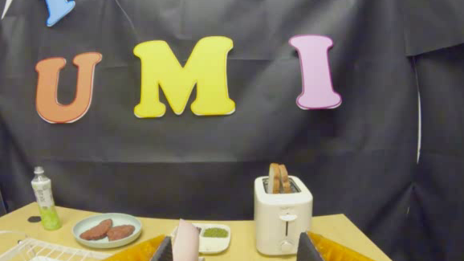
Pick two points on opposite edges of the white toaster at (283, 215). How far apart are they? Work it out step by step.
Actual size ≈ 12.2 cm
Edges: (254, 215), (311, 215)
Size in the image = 311 - 254 = 57 px
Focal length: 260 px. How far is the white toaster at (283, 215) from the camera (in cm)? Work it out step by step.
Depth = focal length · actual size / size in the image = 260 · 12.2 / 57 = 55.6 cm
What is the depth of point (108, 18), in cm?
83.9
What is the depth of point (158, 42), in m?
0.865
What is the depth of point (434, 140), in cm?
76.3
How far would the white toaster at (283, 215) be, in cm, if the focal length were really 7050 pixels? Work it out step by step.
Depth = focal length · actual size / size in the image = 7050 · 12.2 / 57 = 1508.9 cm
